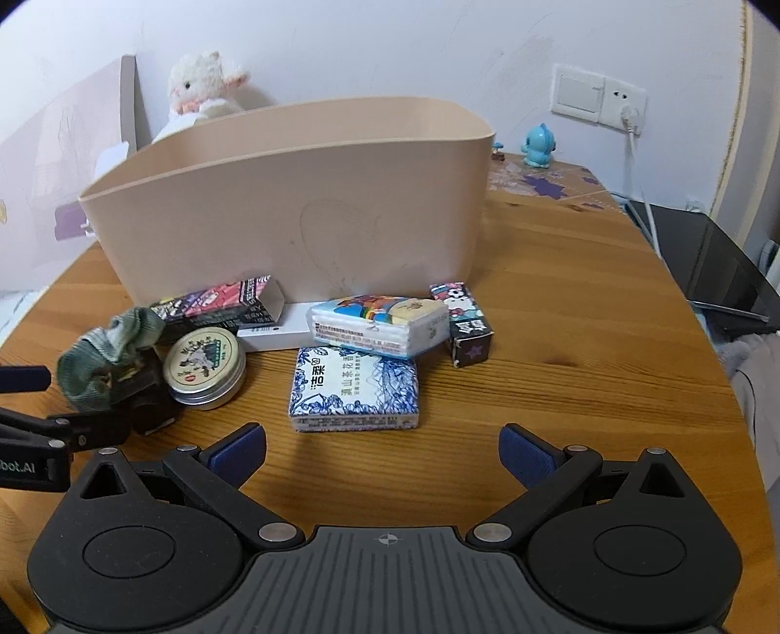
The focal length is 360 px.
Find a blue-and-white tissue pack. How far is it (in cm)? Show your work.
Position in the image: (342, 390)
Edge pixels: (292, 388), (418, 388)
Span in pixels = 418 - 292 = 126 px
True span ≈ 6.2 cm
Distance = focal length × true span / span in pixels = 360 × 6.2 / 126 = 17.7 cm
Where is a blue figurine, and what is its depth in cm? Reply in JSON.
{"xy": [540, 142], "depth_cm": 44.6}
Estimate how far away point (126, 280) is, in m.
0.213
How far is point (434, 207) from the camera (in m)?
0.188
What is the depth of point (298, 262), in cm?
20.8
